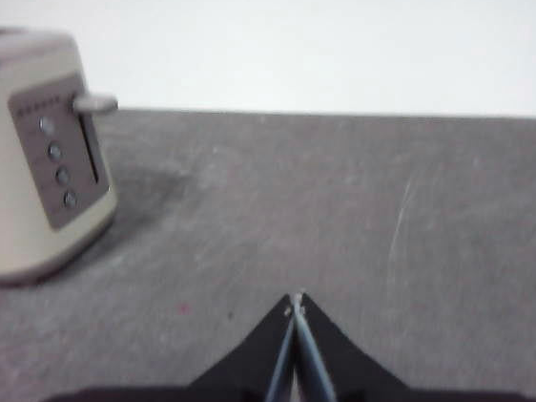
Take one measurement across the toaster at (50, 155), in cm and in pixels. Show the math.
Physical size ~ 19.1 cm
Opposite edges: (50, 31), (50, 272)
Apparent size = 272 - 31 = 241 px
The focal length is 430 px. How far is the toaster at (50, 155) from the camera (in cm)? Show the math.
Depth = focal length * physical size / apparent size = 430 * 19.1 / 241 = 34.1 cm
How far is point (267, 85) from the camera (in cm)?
75.1
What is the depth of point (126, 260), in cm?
38.0
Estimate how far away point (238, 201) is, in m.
0.47
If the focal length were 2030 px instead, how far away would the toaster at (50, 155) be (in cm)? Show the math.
Depth = focal length * physical size / apparent size = 2030 * 19.1 / 241 = 160.9 cm
